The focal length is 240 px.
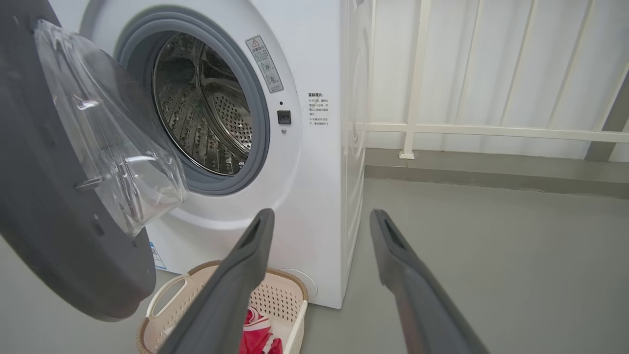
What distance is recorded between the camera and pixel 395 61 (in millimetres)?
1222

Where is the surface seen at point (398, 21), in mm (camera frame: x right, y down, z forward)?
(420, -847, 1141)

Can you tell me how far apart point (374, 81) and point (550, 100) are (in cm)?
84.5

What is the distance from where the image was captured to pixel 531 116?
3.760 ft

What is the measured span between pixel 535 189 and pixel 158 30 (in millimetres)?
1476

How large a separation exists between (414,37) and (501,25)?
38.0 centimetres

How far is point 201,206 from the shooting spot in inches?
22.74

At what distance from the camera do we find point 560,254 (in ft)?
2.404

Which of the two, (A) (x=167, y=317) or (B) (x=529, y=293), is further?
(B) (x=529, y=293)

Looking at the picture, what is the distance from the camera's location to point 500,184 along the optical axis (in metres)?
1.107

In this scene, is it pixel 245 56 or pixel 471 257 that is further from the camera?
pixel 471 257

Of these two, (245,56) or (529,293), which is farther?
(529,293)

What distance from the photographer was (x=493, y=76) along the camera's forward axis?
3.729 ft

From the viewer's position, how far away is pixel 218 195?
549mm

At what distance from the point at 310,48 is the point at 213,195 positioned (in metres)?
0.373

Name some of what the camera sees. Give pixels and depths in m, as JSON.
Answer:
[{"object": "drum", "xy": [206, 113], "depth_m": 0.868}]

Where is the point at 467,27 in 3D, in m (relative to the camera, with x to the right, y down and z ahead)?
(0.723, -0.788, 1.082)

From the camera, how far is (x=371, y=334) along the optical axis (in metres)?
0.562
